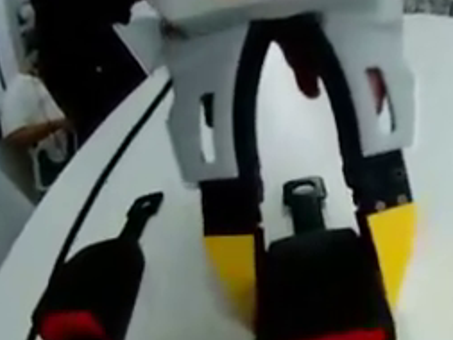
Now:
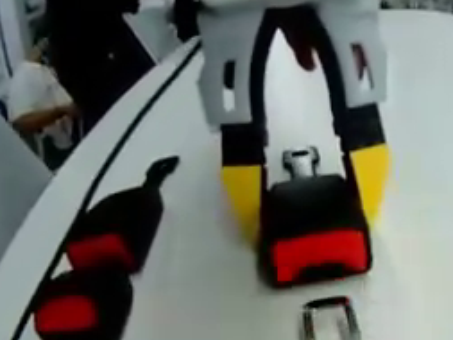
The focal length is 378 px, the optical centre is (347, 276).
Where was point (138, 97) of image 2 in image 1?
[124, 119]
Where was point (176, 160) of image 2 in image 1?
[160, 197]
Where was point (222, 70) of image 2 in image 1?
[198, 106]
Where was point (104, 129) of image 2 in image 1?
[87, 157]
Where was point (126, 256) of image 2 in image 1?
[102, 336]
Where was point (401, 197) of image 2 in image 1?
[421, 251]
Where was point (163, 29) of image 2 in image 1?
[157, 40]
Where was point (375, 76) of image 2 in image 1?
[398, 111]
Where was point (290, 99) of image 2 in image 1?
[287, 120]
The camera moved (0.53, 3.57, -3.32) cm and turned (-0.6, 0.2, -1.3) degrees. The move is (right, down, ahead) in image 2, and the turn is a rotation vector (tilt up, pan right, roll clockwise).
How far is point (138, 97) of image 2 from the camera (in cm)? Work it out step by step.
Same point in image 1: (124, 119)
Lens distortion: too large to triangulate
Estimated depth ≈ 52.3 cm
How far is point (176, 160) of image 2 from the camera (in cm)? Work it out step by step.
Same point in image 1: (160, 197)
Lens distortion: too large to triangulate
Estimated depth ≈ 29.3 cm
